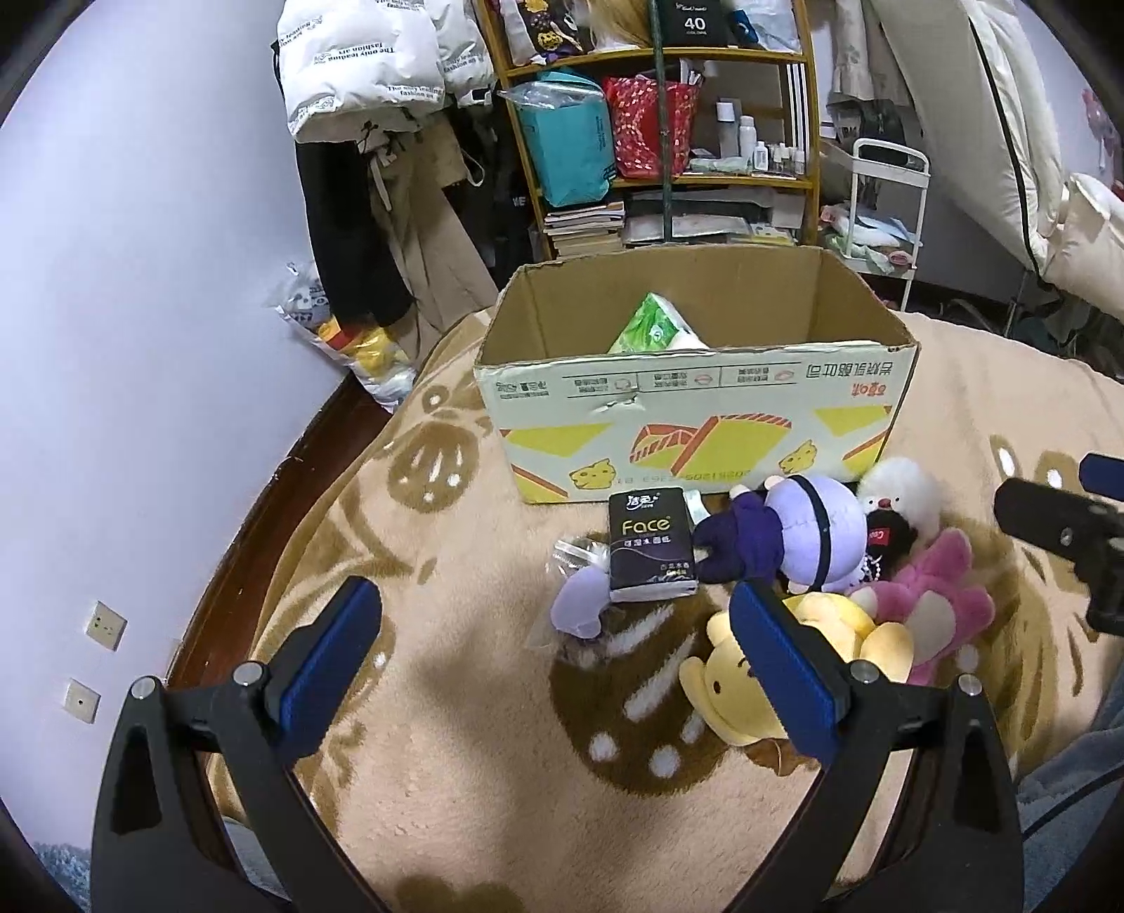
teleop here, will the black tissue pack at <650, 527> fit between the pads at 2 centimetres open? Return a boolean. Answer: false
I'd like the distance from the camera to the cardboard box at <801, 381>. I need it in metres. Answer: Its depth is about 0.193 metres.
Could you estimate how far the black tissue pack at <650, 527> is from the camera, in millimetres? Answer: Around 237 millimetres.
